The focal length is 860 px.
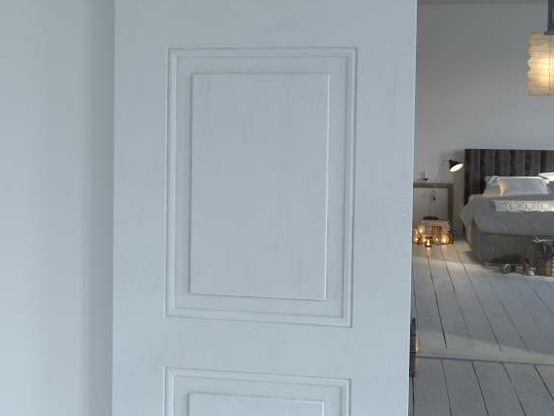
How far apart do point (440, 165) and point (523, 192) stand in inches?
48.9

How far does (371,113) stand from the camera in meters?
1.85

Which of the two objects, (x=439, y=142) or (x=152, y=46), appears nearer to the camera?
(x=152, y=46)

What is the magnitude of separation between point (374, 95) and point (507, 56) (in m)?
8.82

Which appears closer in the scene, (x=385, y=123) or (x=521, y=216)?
(x=385, y=123)

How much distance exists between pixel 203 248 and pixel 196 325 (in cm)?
17

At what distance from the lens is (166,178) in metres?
1.93

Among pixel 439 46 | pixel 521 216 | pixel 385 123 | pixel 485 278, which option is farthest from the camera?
pixel 439 46

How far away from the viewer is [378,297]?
1.88m

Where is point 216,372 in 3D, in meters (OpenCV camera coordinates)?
(-0.14, 0.37, 1.95)

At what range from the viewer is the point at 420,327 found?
5740mm

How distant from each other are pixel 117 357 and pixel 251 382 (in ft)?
1.03

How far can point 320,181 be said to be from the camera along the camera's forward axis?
188 centimetres

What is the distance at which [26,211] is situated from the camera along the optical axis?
2059 millimetres

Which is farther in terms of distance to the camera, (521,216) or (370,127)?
(521,216)

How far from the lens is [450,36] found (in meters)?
10.2

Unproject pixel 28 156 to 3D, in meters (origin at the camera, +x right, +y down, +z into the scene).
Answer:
(-0.60, -0.12, 2.04)

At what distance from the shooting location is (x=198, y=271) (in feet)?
6.35

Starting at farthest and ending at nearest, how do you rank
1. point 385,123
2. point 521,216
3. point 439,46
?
1. point 439,46
2. point 521,216
3. point 385,123

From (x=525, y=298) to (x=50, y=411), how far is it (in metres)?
5.28

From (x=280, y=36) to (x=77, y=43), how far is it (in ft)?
1.64

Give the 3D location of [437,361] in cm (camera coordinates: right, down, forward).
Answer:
(90, 86, 494)

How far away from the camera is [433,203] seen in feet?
34.3
